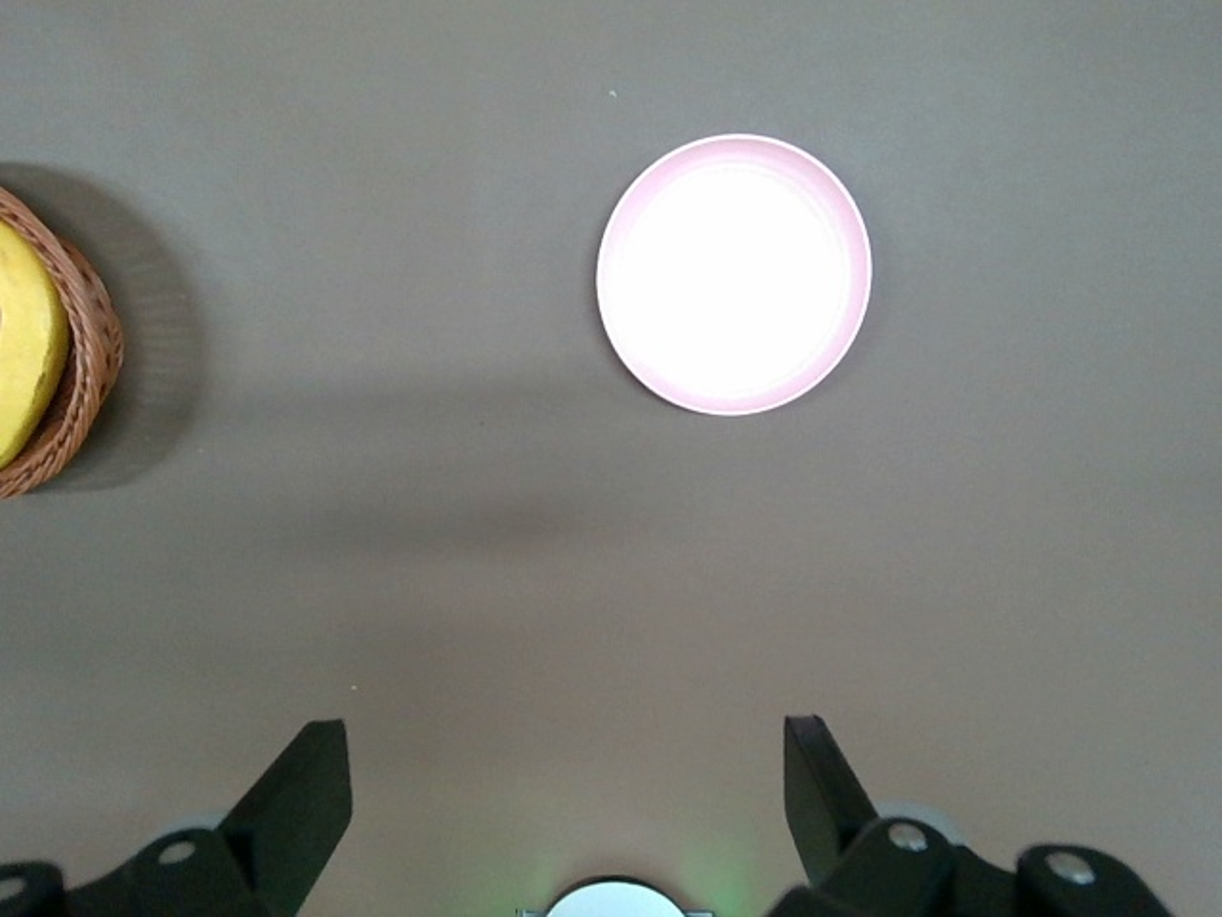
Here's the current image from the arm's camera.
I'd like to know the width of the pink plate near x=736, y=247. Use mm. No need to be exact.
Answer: 196 millimeters
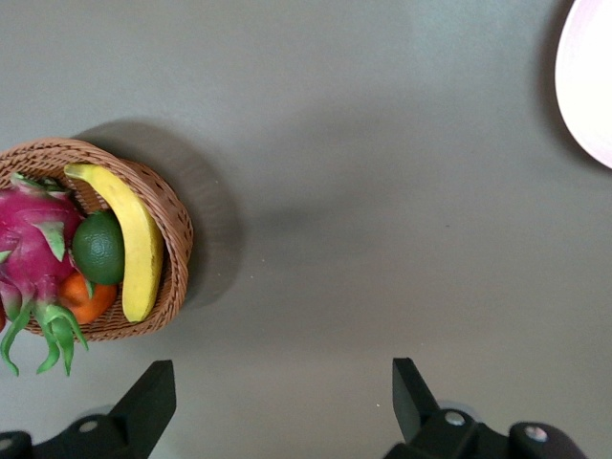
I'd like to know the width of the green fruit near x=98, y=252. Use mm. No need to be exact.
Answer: 56 millimeters
